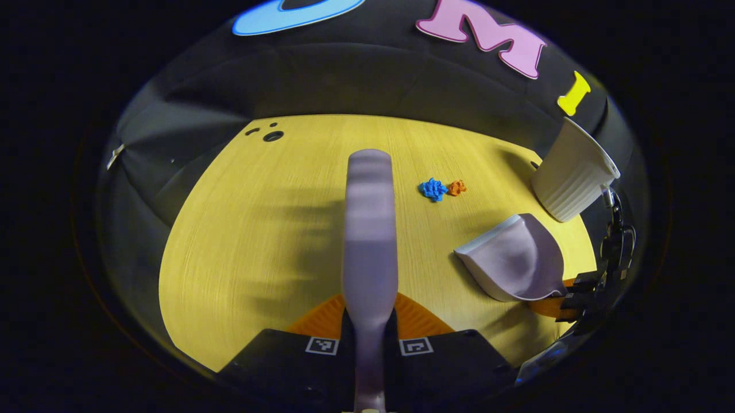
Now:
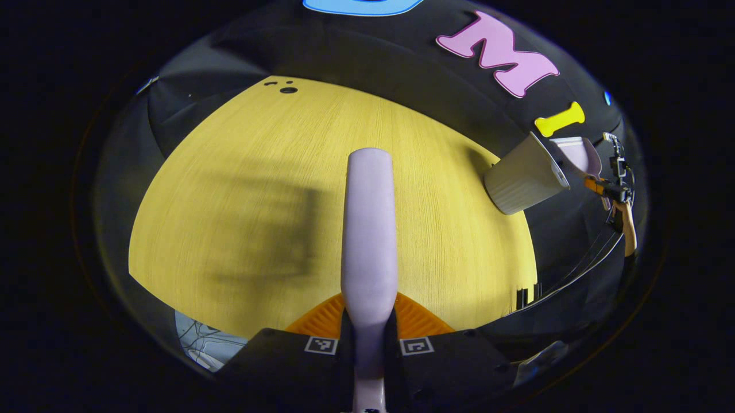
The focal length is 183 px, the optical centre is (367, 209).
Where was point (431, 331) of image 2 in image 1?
on the gripper
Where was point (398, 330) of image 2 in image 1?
on the gripper
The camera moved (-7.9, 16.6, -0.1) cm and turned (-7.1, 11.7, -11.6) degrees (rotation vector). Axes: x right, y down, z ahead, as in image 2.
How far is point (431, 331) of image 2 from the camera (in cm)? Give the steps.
Same point in image 1: it moves with the camera, so can't triangulate
Depth by eye: about 7.8 cm
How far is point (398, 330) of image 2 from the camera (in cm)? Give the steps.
Same point in image 1: it moves with the camera, so can't triangulate
Depth by eye: about 8.1 cm
